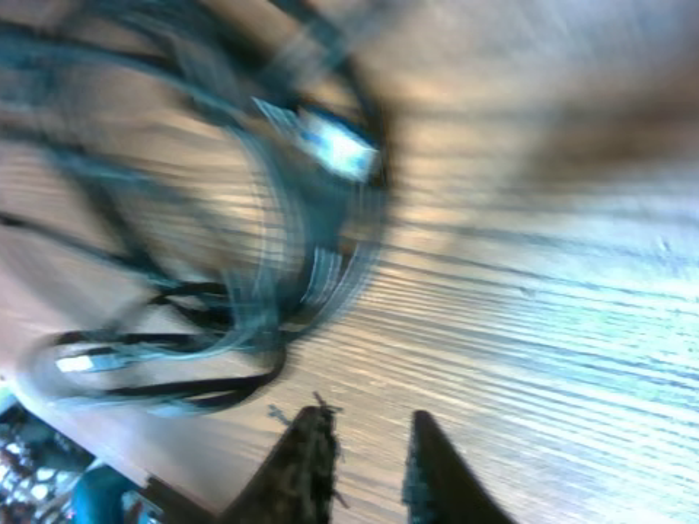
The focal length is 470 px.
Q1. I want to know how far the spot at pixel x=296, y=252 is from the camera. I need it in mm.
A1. 161

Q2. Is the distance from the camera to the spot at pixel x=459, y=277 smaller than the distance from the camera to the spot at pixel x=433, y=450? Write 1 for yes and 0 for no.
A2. 0

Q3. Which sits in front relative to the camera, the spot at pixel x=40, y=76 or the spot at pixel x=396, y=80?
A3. spot at pixel x=396, y=80

